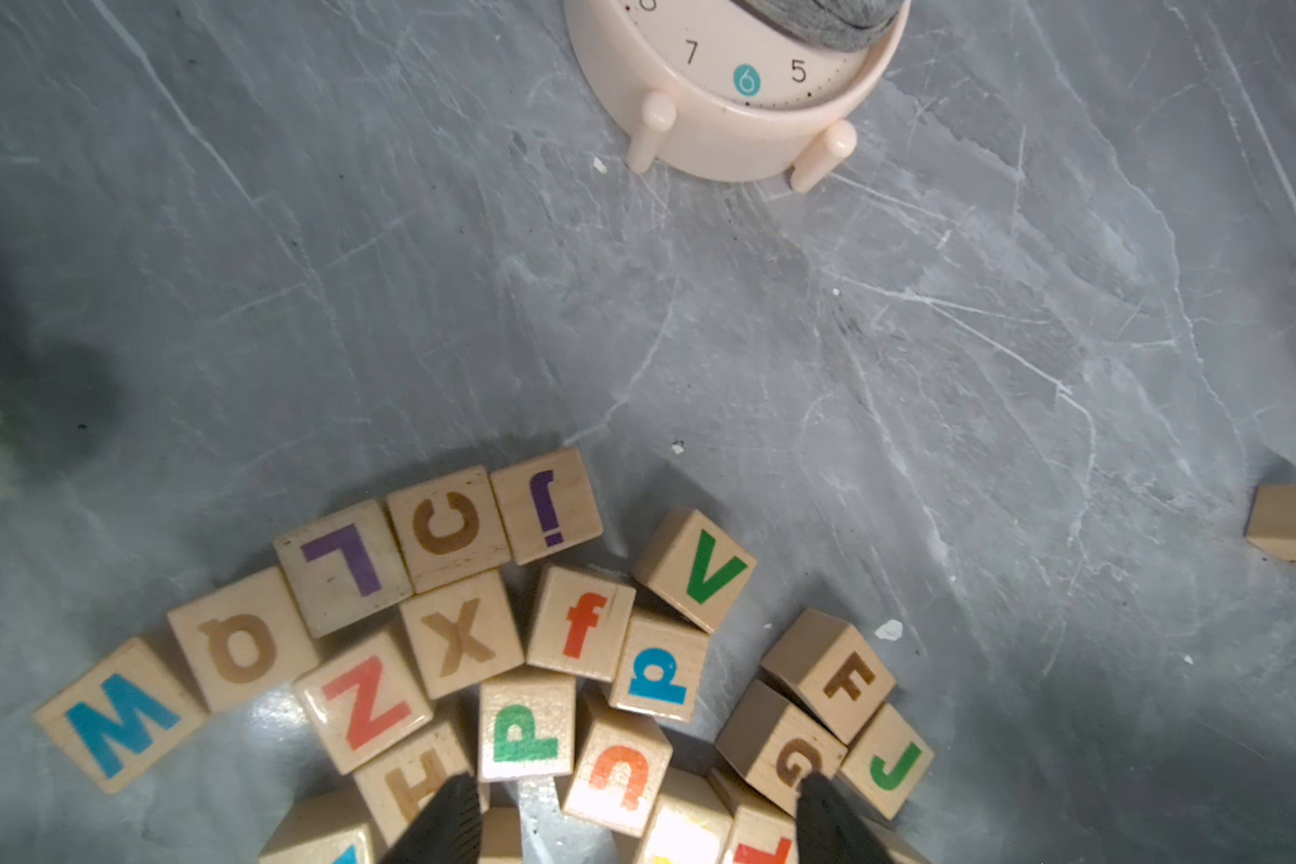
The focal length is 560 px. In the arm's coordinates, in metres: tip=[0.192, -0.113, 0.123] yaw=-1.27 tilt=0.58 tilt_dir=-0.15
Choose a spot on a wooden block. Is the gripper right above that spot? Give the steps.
Wooden block: pixel (698, 568)
Spot straight below the gripper: (575, 672)
Offset right in the image ≈ 0.041 m
Offset up in the image ≈ 0.029 m
Image right, in the arm's axes = (cos(yaw), sin(yaw)) = (cos(-1.27), sin(-1.27)) = (0.296, -0.955)
Image up, in the arm's axes = (-sin(yaw), cos(yaw)) = (0.955, 0.296)
Move = offset right × image right + offset up × image up = 0.041 × (0.296, -0.955) + 0.029 × (0.955, 0.296) = (0.040, -0.031) m
New position = tip + move = (0.192, -0.113) + (0.040, -0.031) = (0.232, -0.144) m
Length of the move = √(0.040² + (-0.031)²) = 0.051 m
Lined up (within 0.02 m)? 0.051 ≥ 0.02, so no
